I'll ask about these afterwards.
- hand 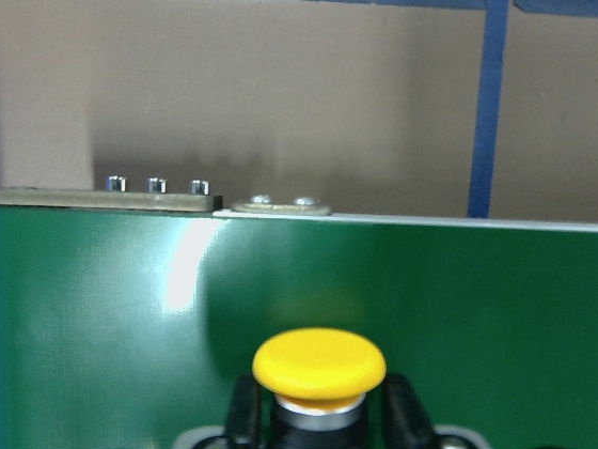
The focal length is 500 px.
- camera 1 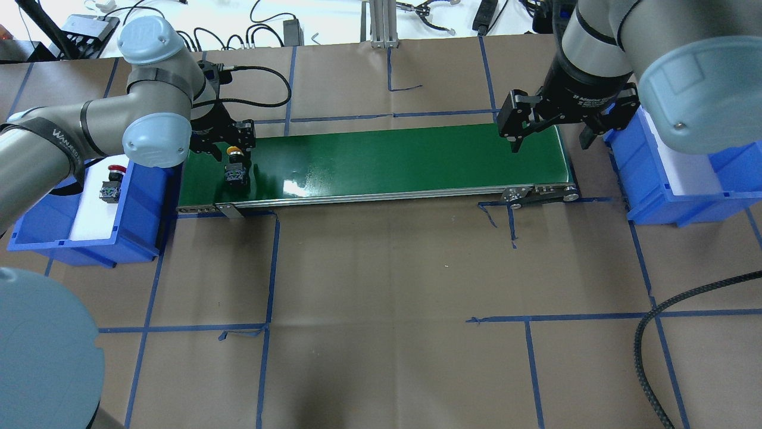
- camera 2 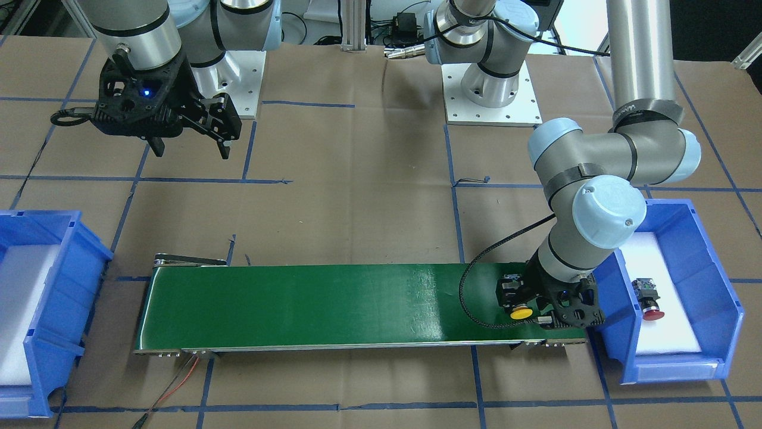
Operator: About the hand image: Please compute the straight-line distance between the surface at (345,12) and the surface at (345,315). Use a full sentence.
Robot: Going straight from the surface at (345,12) to the surface at (345,315) covers 13.9 centimetres.
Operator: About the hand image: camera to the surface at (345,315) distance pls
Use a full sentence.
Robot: The image puts the surface at (345,315) at a depth of 16.8 centimetres.
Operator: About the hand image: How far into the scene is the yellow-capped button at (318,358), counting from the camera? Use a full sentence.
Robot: In camera coordinates, the yellow-capped button at (318,358) has a depth of 14.9 centimetres.
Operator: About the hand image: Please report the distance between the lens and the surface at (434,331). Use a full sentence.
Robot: The estimated depth of the surface at (434,331) from the camera is 16.9 centimetres.
